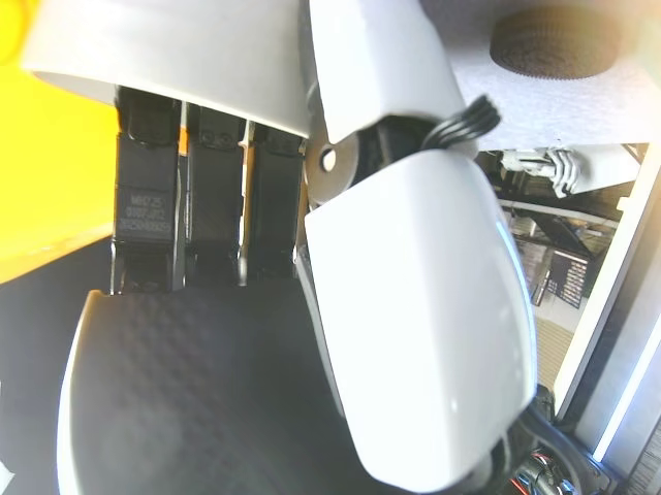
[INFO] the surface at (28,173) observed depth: 14.5cm
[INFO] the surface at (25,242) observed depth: 14.5cm
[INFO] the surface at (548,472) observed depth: 32.1cm
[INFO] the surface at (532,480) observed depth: 32.3cm
